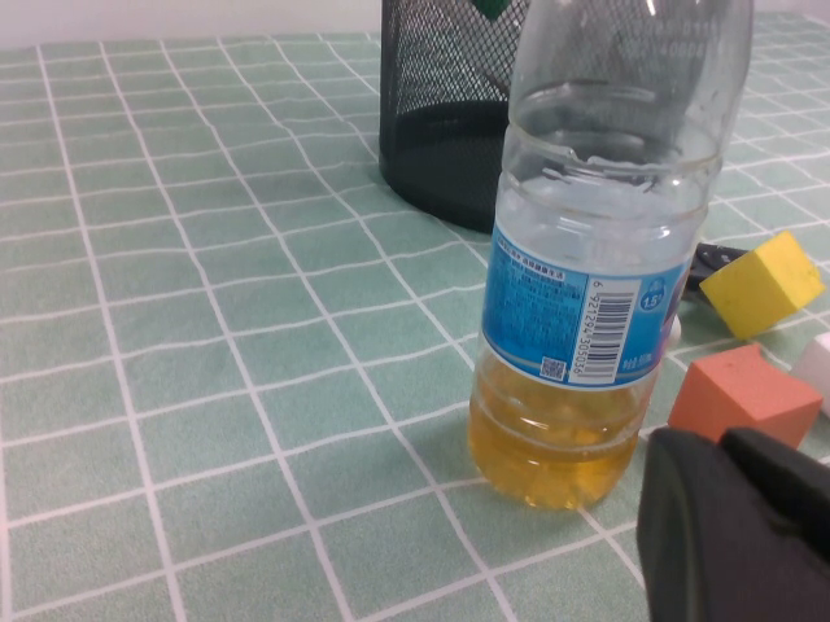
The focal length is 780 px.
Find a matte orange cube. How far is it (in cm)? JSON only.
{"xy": [733, 389], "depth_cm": 29.5}
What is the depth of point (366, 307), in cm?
38.5
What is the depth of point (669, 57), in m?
0.20
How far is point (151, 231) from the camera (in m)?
0.43
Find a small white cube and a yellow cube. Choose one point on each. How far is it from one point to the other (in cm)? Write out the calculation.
Small white cube: at (811, 368), depth ~ 34.6 cm
Yellow cube: at (768, 284), depth ~ 37.0 cm
Offset across the image ~ 3.9 cm
Depth offset = 37.0 - 34.6 = 2.4 cm
Total distance = sqrt(offset across the image**2 + depth offset**2) = sqrt(3.9**2 + 2.4**2) = 4.6 cm
